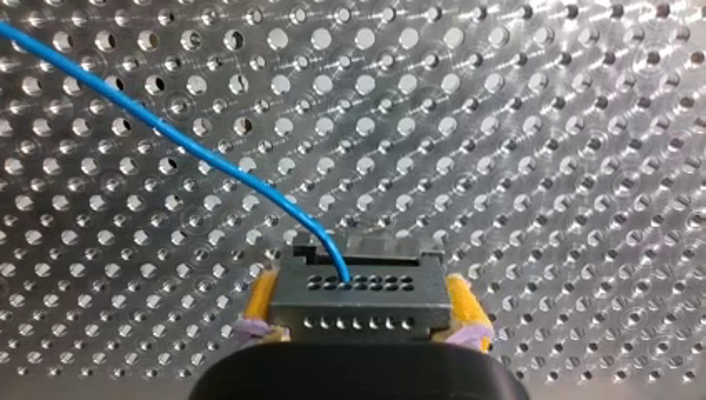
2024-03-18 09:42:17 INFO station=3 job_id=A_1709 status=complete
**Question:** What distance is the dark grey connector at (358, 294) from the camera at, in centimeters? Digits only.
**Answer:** 14.0

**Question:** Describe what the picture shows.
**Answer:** A blue wire runs into a dark connector block with rows of holes, held between yellow-orange pieces in front of a shiny metal surface full of holes.

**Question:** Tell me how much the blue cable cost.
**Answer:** Can't tell from the photo.

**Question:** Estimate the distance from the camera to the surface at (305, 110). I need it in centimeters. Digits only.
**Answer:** 23.9

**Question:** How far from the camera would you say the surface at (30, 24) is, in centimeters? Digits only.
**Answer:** 22.5

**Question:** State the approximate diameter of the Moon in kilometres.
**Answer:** About 3,475 km.

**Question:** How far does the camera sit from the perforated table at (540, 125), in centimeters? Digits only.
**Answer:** 23.7

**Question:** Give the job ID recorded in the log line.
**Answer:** A_1709

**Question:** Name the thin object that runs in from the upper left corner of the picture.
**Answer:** A blue wire.

